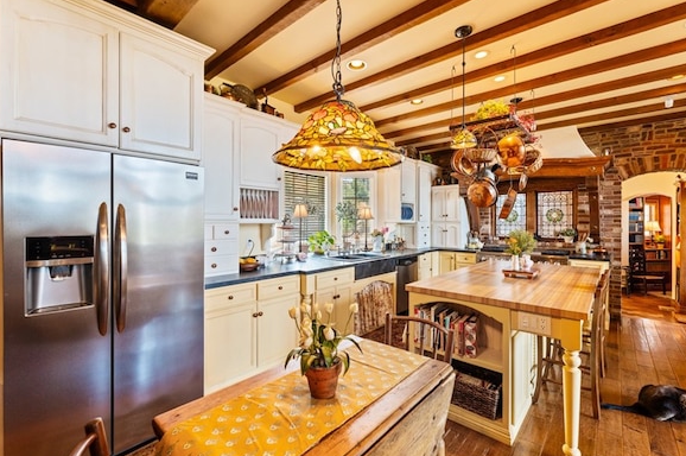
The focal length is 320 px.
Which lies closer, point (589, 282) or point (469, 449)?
point (469, 449)

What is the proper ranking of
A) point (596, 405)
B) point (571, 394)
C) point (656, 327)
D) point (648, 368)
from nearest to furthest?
point (571, 394) → point (596, 405) → point (648, 368) → point (656, 327)

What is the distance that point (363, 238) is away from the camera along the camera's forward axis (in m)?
4.93

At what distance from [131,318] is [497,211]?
5639mm

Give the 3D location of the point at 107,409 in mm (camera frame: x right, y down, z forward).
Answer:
(-1320, 1018, 1817)

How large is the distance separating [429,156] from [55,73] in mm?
5233

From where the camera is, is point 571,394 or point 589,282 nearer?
point 571,394

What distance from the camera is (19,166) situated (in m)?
1.56

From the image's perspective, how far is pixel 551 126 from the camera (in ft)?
15.1

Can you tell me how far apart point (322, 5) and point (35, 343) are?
2.53 m

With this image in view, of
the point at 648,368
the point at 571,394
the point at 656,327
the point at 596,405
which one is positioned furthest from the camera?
the point at 656,327

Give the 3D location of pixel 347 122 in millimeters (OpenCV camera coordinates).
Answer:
(18, -412, 1248)

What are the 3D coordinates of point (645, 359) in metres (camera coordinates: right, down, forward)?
(3.10, 1.35, 3.14)

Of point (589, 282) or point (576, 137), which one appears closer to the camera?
point (589, 282)

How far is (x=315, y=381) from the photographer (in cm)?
116

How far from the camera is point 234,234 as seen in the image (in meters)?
2.91

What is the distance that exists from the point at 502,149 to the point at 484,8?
978 mm

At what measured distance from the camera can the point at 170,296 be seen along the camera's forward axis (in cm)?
206

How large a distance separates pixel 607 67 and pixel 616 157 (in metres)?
2.45

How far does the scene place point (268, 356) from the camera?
2833 mm

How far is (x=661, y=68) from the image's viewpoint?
287cm

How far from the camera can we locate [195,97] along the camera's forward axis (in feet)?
7.47

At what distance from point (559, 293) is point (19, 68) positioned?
339 cm
